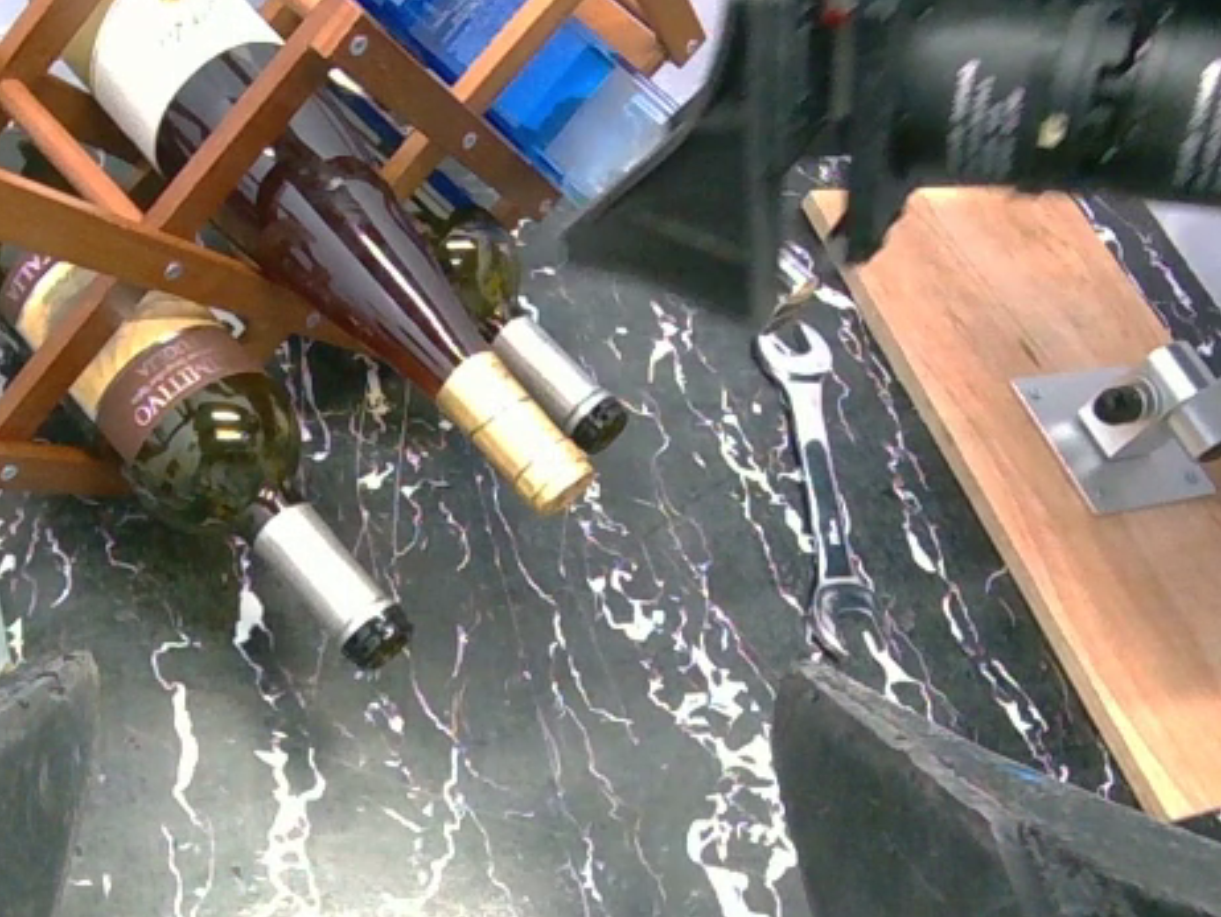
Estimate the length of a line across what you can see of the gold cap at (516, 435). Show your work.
Real size ~ 6.7 cm
Opposite edges: (457, 369), (575, 501)
Size in pixels = sqrt((575 - 457)**2 + (501 - 369)**2) = 177 px
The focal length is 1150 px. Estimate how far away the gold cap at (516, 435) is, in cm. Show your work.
Distance from the camera = focal length * real size / size in pixels = 1150 * 6.7 / 177 = 43.5 cm
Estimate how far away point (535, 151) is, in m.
0.537
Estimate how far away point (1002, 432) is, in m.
0.681
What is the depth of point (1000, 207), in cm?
79.8
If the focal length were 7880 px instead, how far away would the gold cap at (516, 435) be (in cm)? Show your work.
Distance from the camera = focal length * real size / size in pixels = 7880 * 6.7 / 177 = 298.3 cm
